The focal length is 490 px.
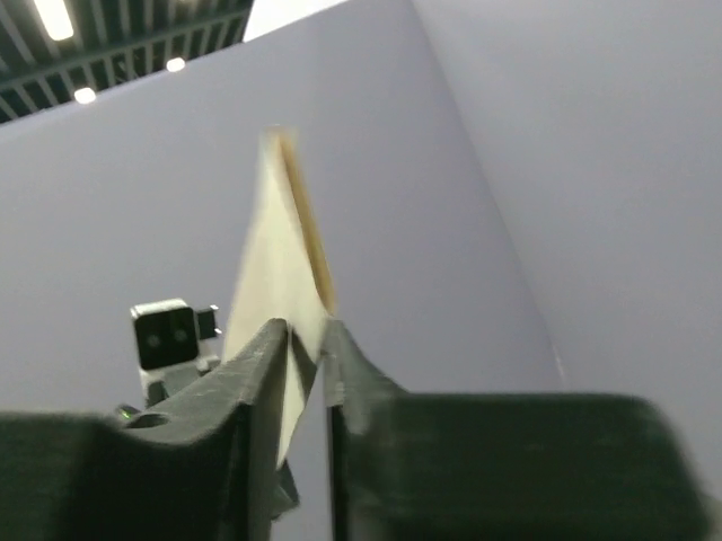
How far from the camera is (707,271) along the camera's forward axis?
588 millimetres

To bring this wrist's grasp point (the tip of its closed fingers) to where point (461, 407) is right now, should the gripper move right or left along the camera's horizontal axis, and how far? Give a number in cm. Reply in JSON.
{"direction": "right", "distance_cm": 2.4}

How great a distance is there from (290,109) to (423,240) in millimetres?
312

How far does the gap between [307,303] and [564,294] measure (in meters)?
0.780

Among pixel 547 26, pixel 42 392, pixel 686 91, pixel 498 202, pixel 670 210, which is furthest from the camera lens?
pixel 498 202

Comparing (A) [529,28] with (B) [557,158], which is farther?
(B) [557,158]

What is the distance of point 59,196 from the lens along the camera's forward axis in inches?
27.70

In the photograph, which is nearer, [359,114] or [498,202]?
[359,114]

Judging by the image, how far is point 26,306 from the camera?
2.283 feet

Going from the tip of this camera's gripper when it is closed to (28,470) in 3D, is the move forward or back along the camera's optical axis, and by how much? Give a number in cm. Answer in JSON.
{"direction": "back", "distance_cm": 11.9}

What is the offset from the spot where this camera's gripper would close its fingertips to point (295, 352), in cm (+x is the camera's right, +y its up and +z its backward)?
(-0.4, -0.8, -0.5)

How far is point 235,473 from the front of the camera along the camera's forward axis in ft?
0.215

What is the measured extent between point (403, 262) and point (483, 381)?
0.868ft

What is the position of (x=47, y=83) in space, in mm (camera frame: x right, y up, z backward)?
(-1805, 1077, -2667)

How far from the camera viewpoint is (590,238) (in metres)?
0.731

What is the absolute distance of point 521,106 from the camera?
742 millimetres

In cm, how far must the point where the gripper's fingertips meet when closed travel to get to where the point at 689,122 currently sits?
55.3

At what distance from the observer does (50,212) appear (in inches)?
27.60

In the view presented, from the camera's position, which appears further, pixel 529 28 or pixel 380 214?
pixel 380 214

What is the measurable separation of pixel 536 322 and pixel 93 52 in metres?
2.813

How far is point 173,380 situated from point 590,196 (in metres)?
0.609

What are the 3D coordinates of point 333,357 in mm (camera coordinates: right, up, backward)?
(-6, -19, -109)

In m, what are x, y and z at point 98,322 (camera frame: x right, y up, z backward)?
(-0.404, -0.081, -0.723)

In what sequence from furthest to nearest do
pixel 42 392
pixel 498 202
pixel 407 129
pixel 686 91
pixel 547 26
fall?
pixel 498 202
pixel 407 129
pixel 42 392
pixel 547 26
pixel 686 91

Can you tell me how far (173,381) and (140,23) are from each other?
292.7cm

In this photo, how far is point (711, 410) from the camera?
26.29 inches

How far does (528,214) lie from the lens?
32.90 inches
